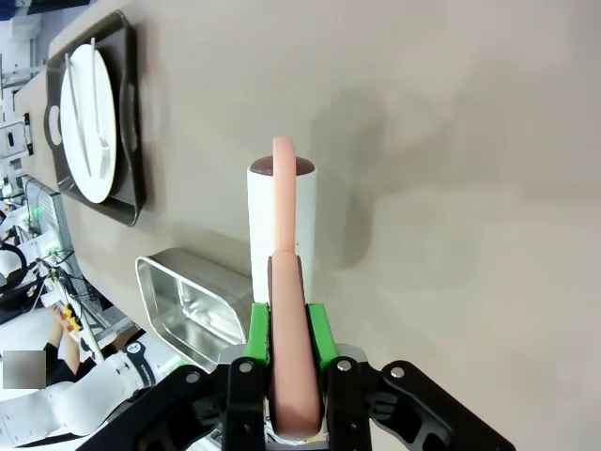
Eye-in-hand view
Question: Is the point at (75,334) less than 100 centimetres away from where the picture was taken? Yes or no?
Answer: No

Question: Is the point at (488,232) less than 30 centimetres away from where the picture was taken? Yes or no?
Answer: Yes

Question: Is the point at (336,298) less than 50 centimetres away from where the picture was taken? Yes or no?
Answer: Yes

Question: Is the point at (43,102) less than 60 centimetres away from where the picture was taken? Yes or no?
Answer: No

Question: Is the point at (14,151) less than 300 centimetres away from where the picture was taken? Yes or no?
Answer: Yes

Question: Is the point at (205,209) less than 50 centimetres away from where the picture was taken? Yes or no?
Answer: Yes

